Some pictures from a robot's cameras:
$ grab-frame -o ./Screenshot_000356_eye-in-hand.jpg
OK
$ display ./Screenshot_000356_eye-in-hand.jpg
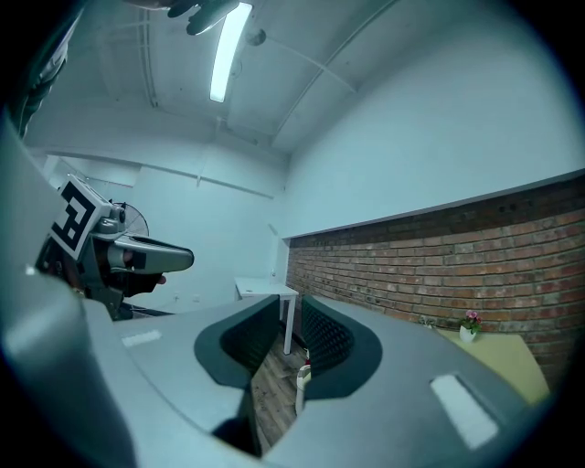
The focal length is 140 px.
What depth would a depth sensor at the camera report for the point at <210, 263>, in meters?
1.74
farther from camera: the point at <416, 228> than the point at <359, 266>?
No.
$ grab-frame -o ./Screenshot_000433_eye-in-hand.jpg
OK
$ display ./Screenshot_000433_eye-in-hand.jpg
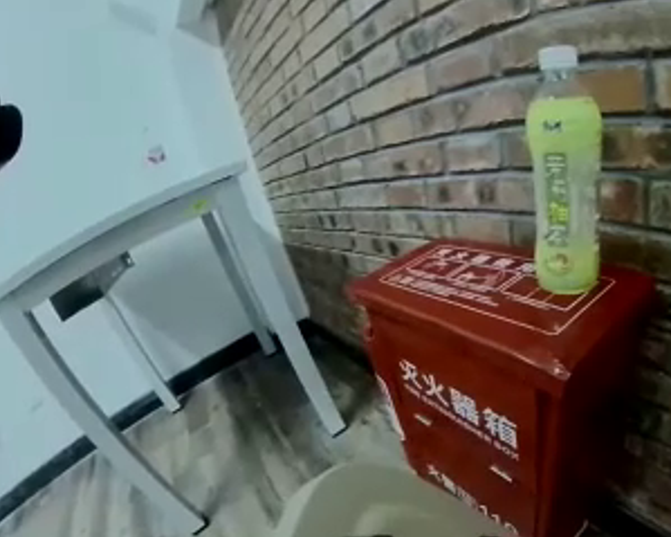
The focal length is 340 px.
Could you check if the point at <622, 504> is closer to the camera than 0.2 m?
No.
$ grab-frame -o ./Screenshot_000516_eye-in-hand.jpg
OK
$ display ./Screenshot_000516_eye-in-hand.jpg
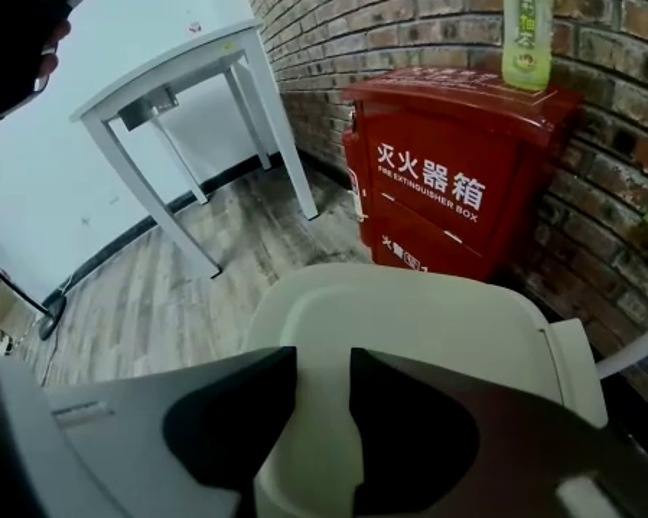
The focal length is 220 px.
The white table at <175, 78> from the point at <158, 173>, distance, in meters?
0.98
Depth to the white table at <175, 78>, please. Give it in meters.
0.42
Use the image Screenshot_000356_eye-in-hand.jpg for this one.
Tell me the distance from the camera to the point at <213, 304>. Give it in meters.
1.66
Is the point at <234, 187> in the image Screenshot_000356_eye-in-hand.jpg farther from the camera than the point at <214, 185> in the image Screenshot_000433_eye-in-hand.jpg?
Yes.
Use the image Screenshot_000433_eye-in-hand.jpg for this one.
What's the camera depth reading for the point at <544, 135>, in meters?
0.25
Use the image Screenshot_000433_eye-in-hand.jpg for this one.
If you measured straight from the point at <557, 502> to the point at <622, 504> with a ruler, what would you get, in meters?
0.28
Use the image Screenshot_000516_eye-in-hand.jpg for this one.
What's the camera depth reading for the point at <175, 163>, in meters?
1.14
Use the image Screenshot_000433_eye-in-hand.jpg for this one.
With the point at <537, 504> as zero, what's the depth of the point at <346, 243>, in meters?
0.68
